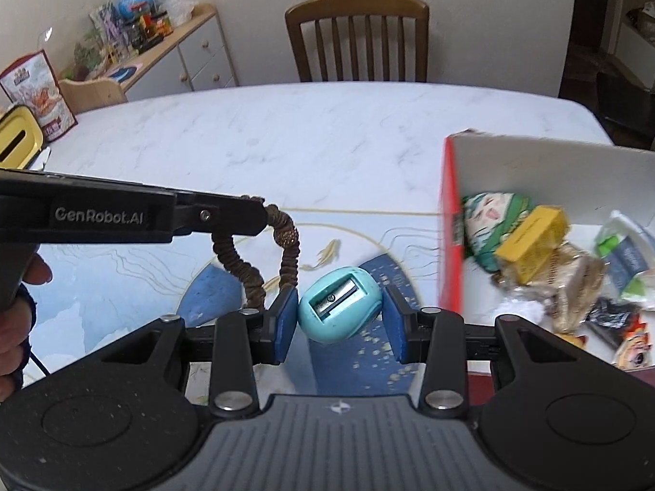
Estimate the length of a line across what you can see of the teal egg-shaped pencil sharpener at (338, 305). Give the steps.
Actual size ≈ 3.3 cm
Opposite edges: (301, 329), (376, 281)
Size in the image = √((376 - 301)² + (329 - 281)²) = 89 px
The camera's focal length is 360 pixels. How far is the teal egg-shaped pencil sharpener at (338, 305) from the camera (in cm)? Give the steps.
Distance from the camera = focal length × actual size / size in the image = 360 × 3.3 / 89 = 13.3 cm
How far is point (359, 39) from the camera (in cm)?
109.4
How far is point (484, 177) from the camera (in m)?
0.327
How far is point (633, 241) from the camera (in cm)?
26.8
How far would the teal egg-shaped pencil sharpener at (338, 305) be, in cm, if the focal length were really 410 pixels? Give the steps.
Distance from the camera = focal length × actual size / size in the image = 410 × 3.3 / 89 = 15.2 cm
